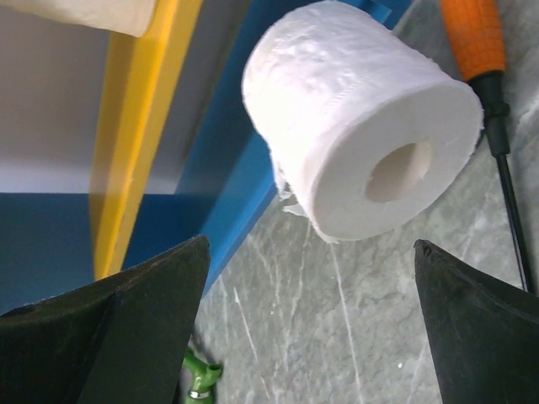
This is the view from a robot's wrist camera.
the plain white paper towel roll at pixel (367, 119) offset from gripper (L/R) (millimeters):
right: 24
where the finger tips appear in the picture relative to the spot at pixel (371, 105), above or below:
below
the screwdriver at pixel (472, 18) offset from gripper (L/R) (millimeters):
right: 82
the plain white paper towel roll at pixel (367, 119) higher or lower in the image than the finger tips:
higher
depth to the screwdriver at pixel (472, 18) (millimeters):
187
